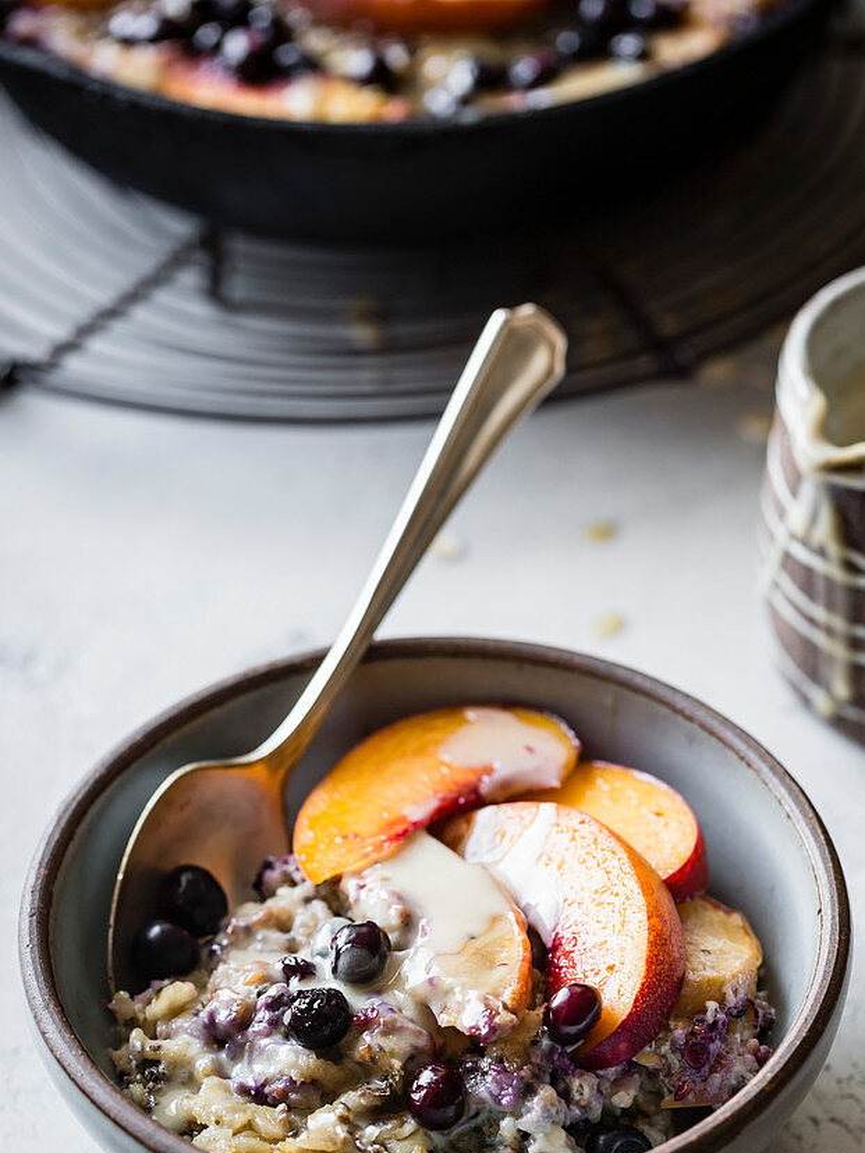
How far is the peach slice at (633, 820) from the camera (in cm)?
61.2
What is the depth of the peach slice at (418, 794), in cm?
61.7
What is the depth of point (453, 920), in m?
0.580
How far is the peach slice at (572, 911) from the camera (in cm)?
58.4
